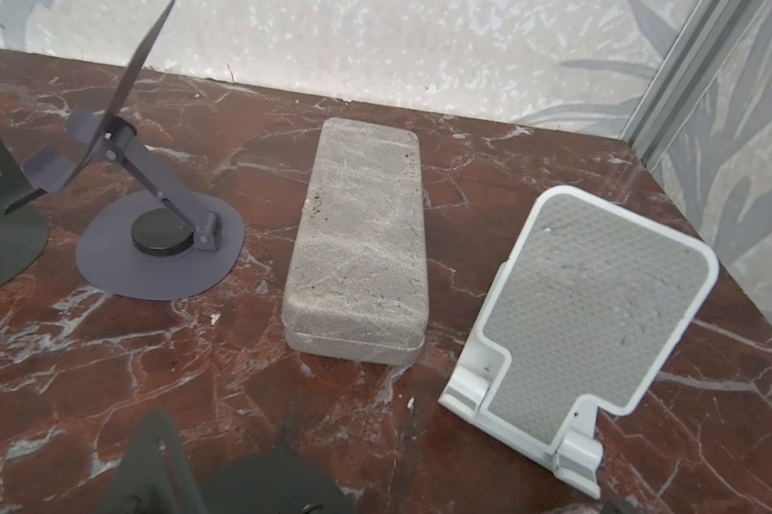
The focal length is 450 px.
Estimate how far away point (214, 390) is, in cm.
19.4
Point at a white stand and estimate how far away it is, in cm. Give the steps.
Pixel: (593, 319)
Endpoints: (514, 448), (639, 215)
Size in the image = sqrt((639 - 514)^2 + (448 - 215)^2) = 264 px
Physical size: about 10.2 cm
Depth = focal length * physical size / size in the image = 450 * 10.2 / 264 = 17.4 cm
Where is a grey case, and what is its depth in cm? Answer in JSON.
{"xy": [362, 249], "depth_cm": 21.9}
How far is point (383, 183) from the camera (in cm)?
25.9
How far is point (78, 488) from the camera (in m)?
0.16
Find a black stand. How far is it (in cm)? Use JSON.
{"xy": [273, 490], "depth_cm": 17.1}
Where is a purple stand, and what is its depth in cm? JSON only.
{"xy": [160, 256], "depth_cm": 23.8}
